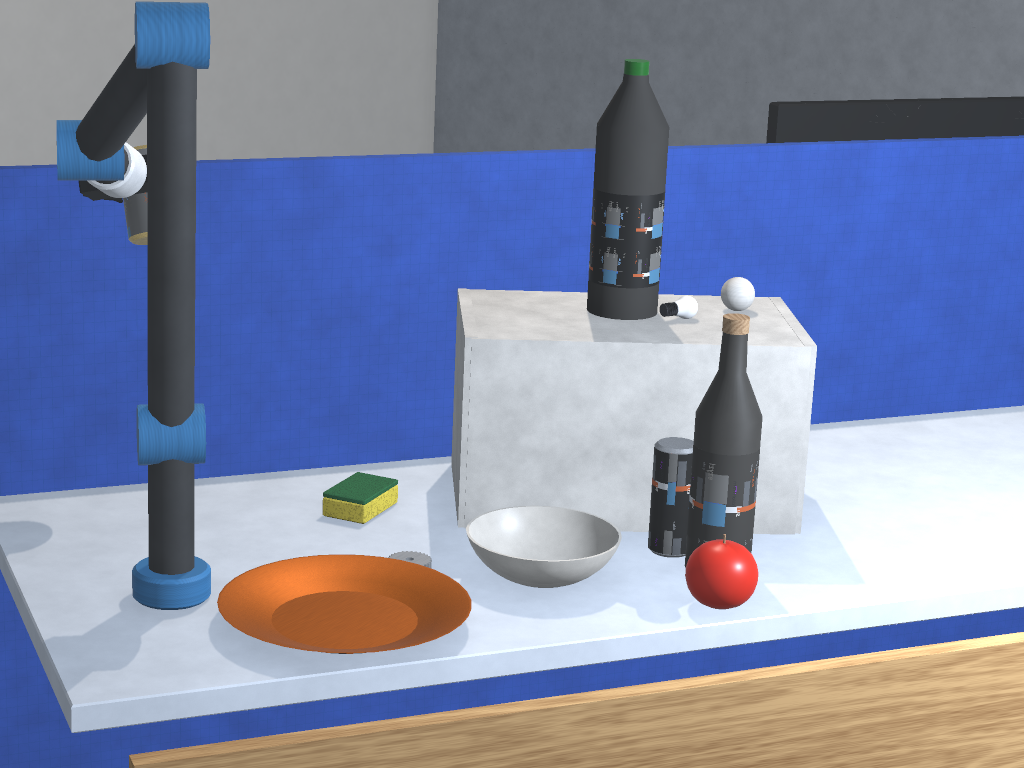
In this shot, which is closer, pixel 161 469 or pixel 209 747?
pixel 209 747

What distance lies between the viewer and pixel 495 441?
244.8 cm

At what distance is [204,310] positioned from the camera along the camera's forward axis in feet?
8.72

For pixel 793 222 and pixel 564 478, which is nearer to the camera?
pixel 564 478

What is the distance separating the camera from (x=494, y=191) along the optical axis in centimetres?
276.5

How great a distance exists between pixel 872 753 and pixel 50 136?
402.5 cm

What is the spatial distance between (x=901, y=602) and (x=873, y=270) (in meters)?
0.83

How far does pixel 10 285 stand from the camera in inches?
100.51

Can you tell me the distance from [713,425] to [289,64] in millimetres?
3985

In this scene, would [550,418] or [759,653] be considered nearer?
[550,418]

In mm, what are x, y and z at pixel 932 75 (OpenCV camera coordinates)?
(1087, -797, 5323)

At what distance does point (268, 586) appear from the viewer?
7.359 feet

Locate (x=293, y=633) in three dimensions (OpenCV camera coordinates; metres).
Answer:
(-0.228, 0.260, 2.149)

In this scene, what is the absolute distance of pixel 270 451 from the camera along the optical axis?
274.8 centimetres

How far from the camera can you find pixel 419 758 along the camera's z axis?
5.729 ft

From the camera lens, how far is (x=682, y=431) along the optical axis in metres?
2.46

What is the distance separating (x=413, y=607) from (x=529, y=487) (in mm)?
297
